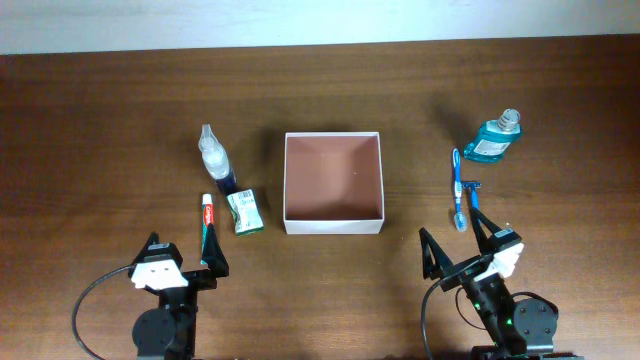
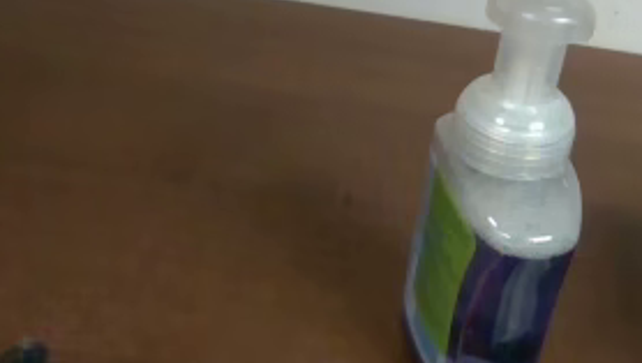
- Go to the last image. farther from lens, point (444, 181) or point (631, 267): point (631, 267)
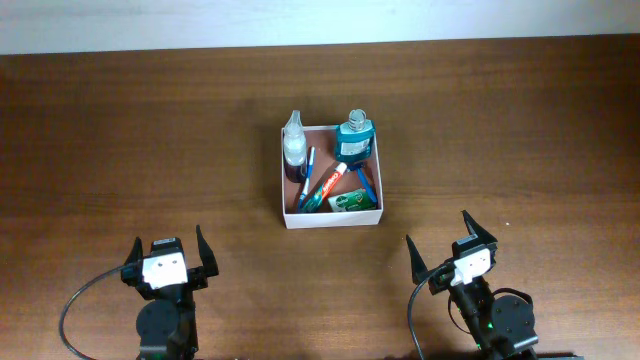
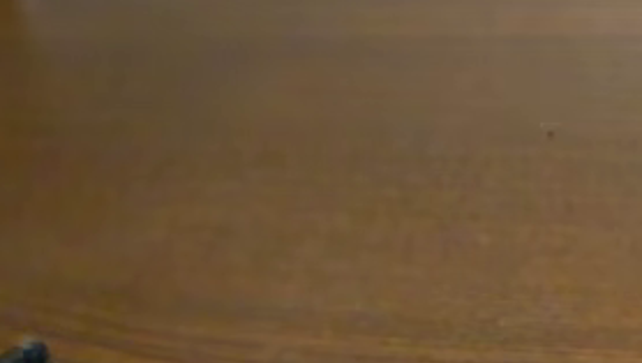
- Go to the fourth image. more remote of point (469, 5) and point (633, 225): point (469, 5)
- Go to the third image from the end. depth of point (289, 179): 42 cm
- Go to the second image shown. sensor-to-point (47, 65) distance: 51 cm
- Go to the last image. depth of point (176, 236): 37 cm
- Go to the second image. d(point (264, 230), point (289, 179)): 5 cm
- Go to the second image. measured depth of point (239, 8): 61 cm
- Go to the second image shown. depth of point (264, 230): 39 cm
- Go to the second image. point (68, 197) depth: 40 cm
